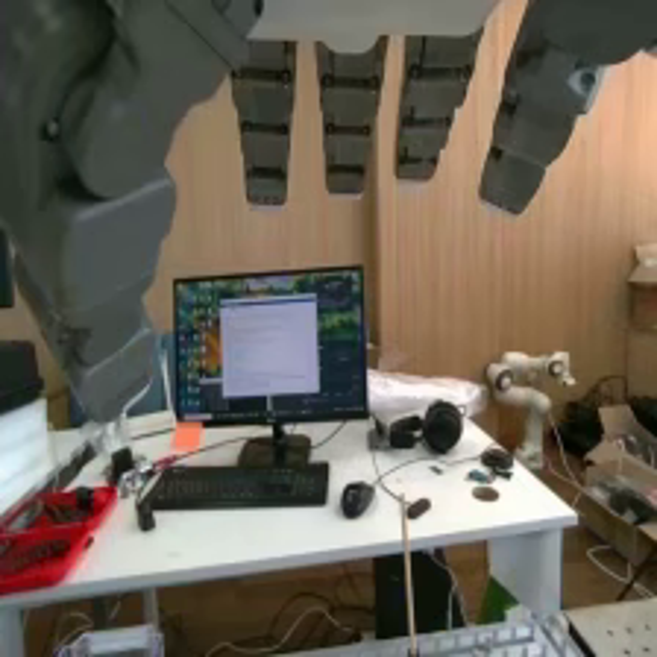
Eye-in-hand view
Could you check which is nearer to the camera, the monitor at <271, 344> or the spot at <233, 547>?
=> the spot at <233, 547>
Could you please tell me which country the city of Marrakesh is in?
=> Morocco
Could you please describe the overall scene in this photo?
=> A dark grey robotic hand hangs into view from the top, above a white desk in a cluttered room. On the desk are a switched-on monitor, a black keyboard, a mouse, headphones and a red tray of items. Behind it is a wood-panelled wall, with a white robotic arm and open cardboard boxes to the right.
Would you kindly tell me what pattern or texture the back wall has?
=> Vertical wood grain
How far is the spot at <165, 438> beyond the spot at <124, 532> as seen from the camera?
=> roughly 45 centimetres
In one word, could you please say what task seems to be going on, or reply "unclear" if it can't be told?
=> Unclear
